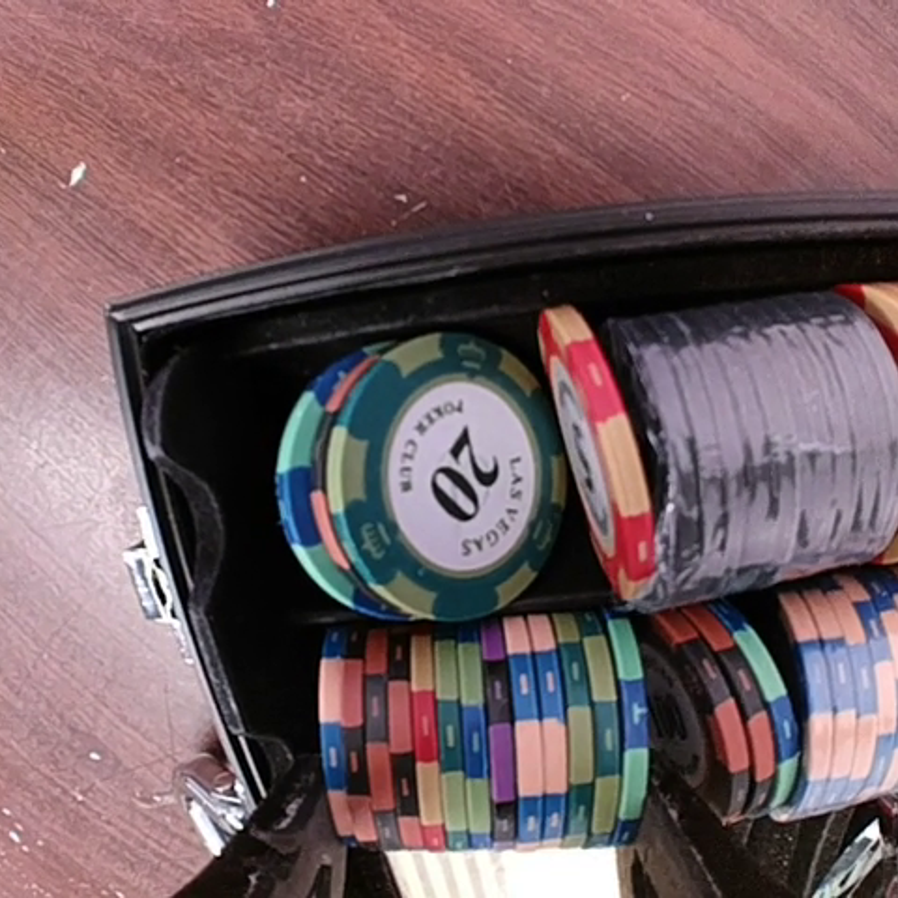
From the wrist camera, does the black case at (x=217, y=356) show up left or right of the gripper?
left
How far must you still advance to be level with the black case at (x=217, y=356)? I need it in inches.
The black case at (x=217, y=356) is 0.8 inches ahead.
